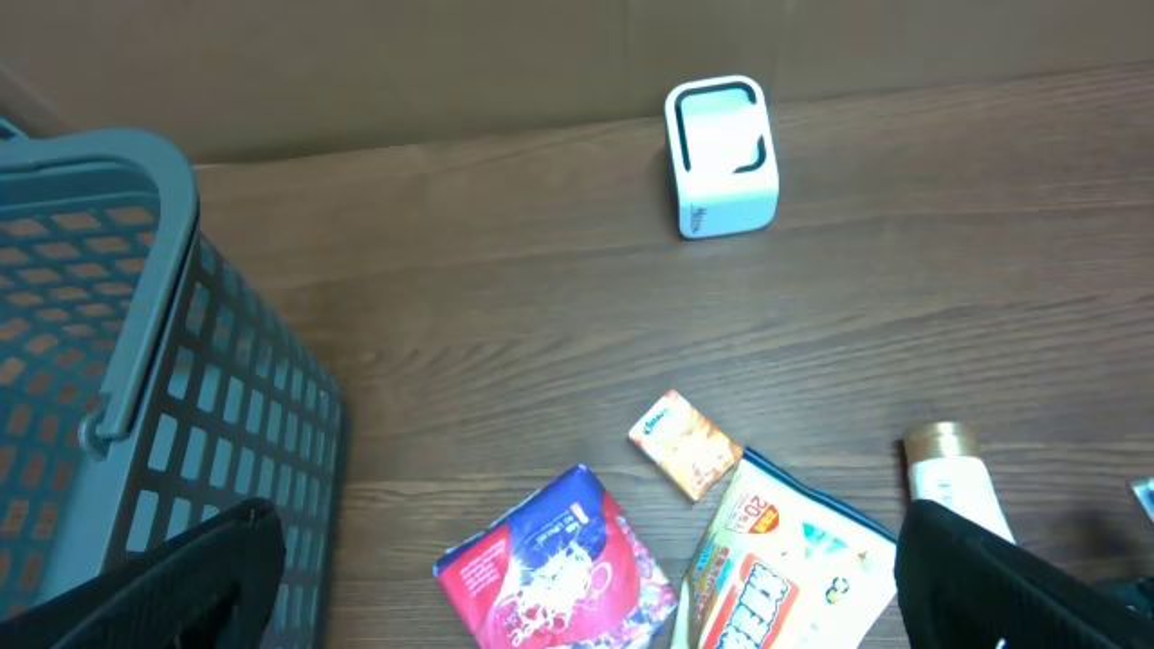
Input: Is the small orange packet @ (686, 442) narrower than 100 mm or not? Yes or no?
Output: yes
Input: In the image, to move the small orange packet @ (686, 442) to the red packet @ (559, 577), is the direction down or up?
Output: down
